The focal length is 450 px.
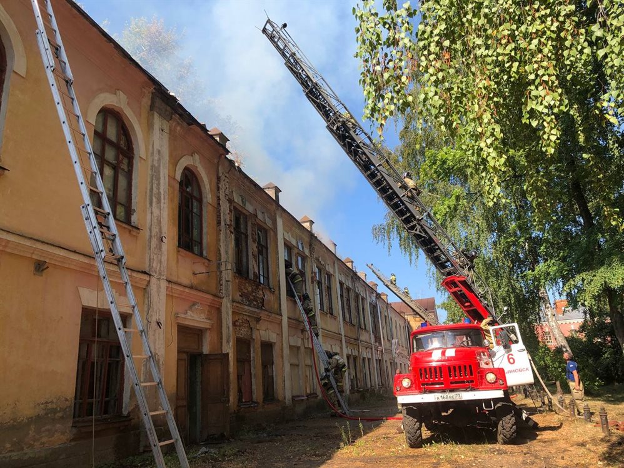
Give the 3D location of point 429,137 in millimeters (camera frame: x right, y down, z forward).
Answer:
(4494, -3695, 17281)

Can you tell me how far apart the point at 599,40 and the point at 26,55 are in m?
8.84

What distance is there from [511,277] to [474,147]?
11.2 m

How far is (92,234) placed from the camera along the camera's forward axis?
17.1 feet

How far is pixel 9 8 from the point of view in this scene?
7.05 meters

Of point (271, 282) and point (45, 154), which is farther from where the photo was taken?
point (271, 282)

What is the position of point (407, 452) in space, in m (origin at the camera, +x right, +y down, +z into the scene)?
(1.71, 3.89, 8.07)

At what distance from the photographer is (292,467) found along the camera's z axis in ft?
23.8

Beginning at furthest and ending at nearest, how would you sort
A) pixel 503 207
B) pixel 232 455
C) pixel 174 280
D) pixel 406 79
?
pixel 503 207
pixel 174 280
pixel 232 455
pixel 406 79

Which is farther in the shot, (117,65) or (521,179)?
(521,179)

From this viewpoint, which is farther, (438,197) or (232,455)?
(438,197)

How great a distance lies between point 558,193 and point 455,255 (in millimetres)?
3584

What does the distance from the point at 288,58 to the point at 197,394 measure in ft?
29.3

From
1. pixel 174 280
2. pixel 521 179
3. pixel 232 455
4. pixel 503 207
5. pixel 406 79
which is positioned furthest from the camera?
pixel 503 207

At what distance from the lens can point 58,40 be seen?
20.1 feet

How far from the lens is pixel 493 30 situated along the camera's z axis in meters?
5.42

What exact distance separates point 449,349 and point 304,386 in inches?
342

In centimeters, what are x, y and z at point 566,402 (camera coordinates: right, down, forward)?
(732, 485, 1302)

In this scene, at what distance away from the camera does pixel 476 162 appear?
22.8ft

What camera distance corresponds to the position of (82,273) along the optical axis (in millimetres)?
7637

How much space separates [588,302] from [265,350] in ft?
29.2

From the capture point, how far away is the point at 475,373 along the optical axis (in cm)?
845

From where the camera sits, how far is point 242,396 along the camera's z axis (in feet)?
40.5
